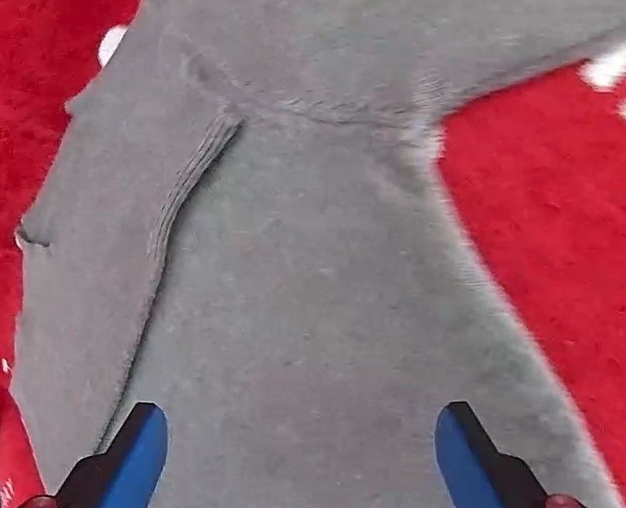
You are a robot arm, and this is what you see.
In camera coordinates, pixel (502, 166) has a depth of 11.9 centimeters.
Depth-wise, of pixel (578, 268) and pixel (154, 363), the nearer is pixel (578, 268).
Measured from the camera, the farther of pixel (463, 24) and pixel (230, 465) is pixel (230, 465).
